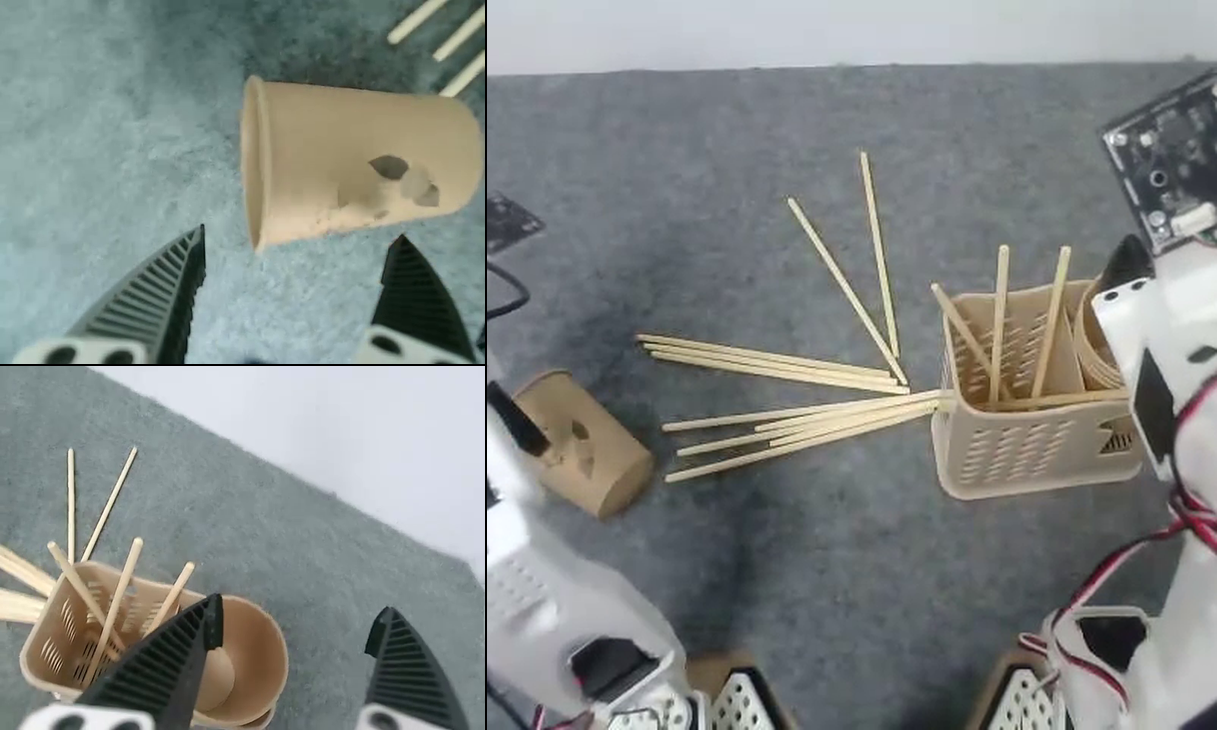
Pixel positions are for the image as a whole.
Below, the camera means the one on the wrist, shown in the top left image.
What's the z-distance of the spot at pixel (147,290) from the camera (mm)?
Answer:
Approximately 92 mm.
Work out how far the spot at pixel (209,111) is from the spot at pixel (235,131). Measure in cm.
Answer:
Approximately 1.7 cm.
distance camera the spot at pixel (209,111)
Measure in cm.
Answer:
Around 17.6 cm.
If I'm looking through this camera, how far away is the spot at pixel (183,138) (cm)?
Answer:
Close to 18.2 cm.
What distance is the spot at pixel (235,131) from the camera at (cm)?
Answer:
The depth is 18.3 cm.
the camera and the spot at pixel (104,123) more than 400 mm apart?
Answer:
No.
